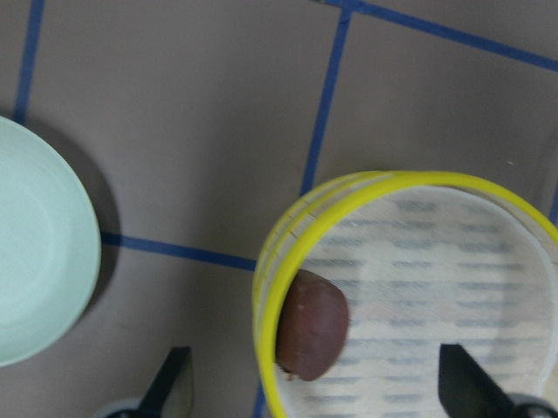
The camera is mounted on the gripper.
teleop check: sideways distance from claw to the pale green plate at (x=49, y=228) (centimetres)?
left: 20.6 cm
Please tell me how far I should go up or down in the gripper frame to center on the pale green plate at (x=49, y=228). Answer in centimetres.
up: 2.4 cm
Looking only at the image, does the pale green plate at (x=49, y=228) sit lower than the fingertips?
no
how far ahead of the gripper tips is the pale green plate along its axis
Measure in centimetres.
17.9 cm
